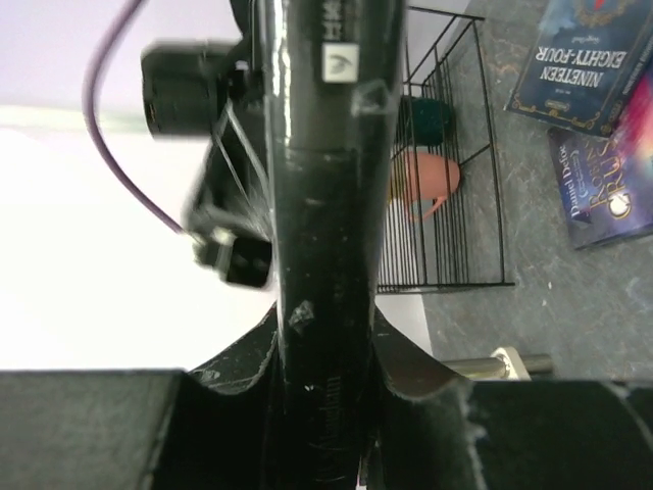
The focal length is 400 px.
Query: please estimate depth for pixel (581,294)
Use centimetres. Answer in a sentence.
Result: The distance from the camera to pixel (581,294) is 45.0 centimetres.
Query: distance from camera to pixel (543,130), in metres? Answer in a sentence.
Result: Pixel (543,130) has a depth from the camera of 0.508 metres.
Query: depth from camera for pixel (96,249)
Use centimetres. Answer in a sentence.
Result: Relative to the camera, pixel (96,249) sits at a depth of 77.3 centimetres.
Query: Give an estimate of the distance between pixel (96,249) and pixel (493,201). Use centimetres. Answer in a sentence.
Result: A straight line from pixel (96,249) to pixel (493,201) would be 72.8 centimetres long.
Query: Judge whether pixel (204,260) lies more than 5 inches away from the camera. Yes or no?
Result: Yes.
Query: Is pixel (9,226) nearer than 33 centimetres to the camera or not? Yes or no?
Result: No.
